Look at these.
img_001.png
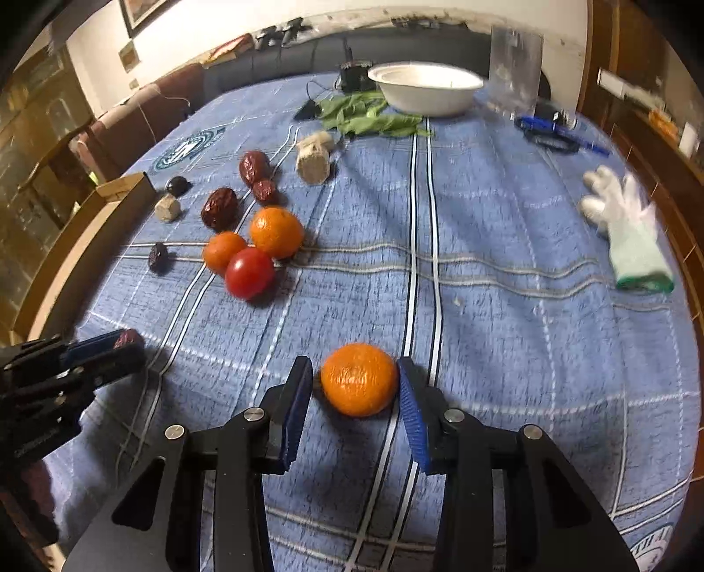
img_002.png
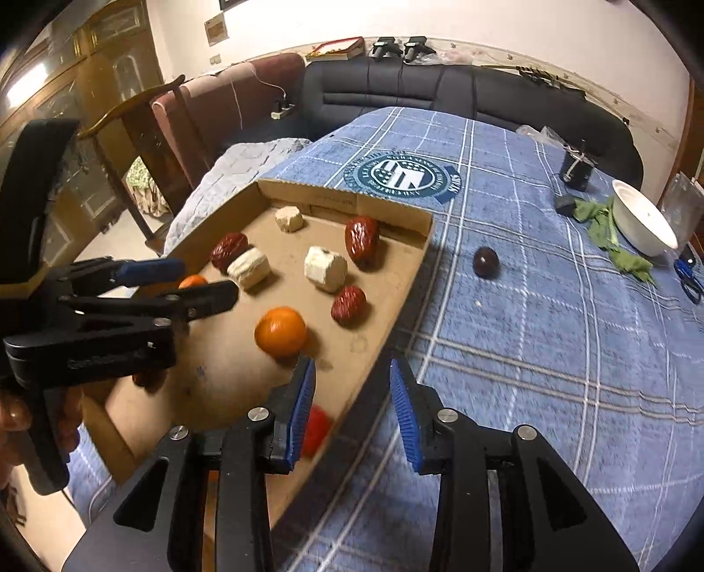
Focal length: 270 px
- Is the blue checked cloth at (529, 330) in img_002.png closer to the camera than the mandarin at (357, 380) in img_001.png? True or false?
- False.
